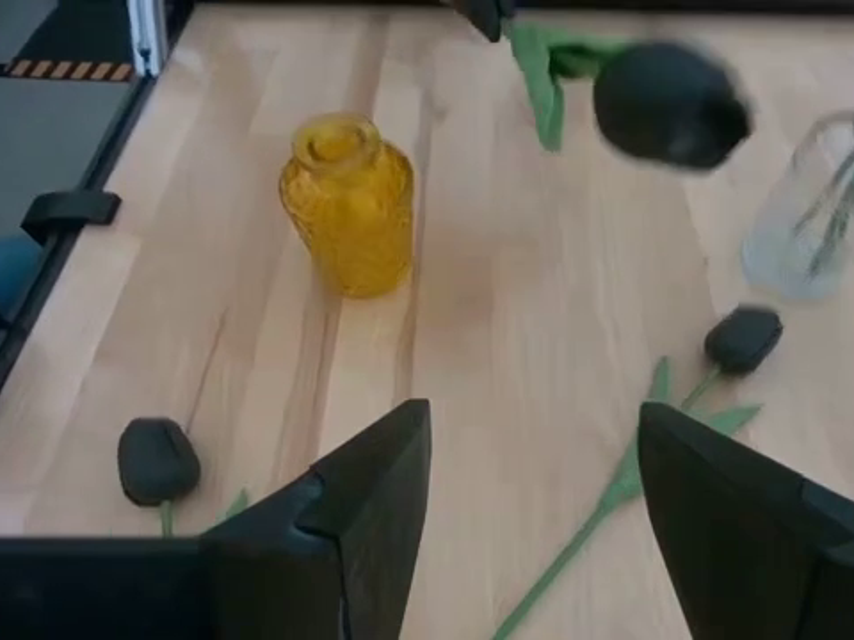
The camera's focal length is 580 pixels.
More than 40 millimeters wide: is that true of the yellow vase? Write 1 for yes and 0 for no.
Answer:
1
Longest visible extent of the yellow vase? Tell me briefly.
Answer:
At its longest, the yellow vase measures roughly 103 millimeters.
